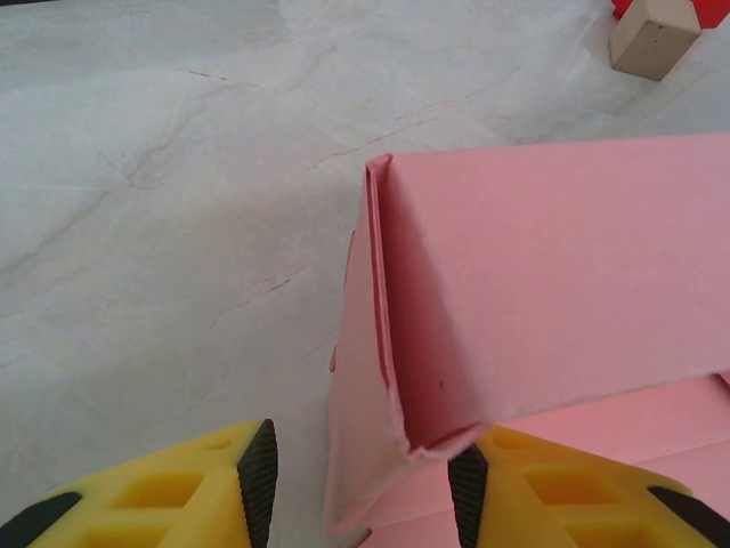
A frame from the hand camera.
Is it true that the part of the paper box at column 538, row 290 is anywhere but the left half of the image?
A: yes
B: no
A

If you kept only the pixel columns with index below width / 2, would the part of the paper box at column 538, row 290 still be visible?
A: yes
B: no
B

